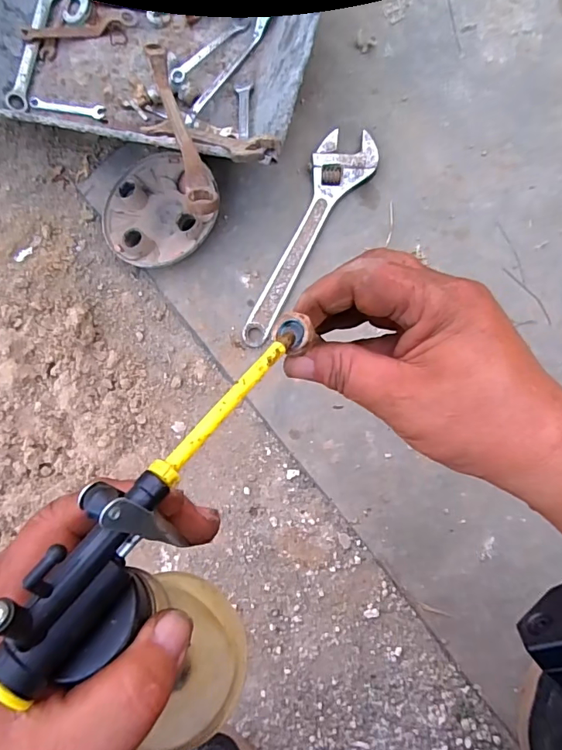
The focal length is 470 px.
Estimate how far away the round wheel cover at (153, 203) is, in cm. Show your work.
Edges: (132, 266), (216, 211)
Physical size parallel to the image plane: about 12.6 cm
Apparent size = sqrt((216 - 132)^2 + (266 - 211)^2) = 100 px
Depth = focal length * physical size / apparent size = 470 * 12.6 / 100 = 59.2 cm
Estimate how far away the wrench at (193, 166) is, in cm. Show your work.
Edges: (158, 44), (207, 215)
Physical size parallel to the image plane: about 19.5 cm
Apparent size = sqrt((207 - 158)^2 + (215 - 44)^2) = 178 px
Depth = focal length * physical size / apparent size = 470 * 19.5 / 178 = 51.5 cm
